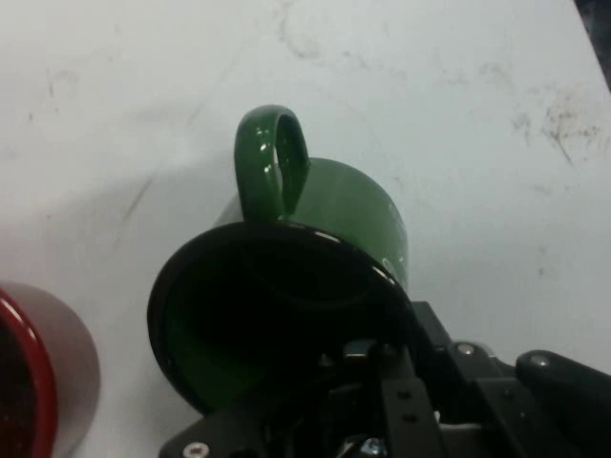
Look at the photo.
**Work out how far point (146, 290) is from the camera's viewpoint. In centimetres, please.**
around 25.6 centimetres

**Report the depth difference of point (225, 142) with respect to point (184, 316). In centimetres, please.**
around 9.1 centimetres

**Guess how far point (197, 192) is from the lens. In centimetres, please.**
around 26.5 centimetres

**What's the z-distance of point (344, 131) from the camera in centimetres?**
around 27.7 centimetres

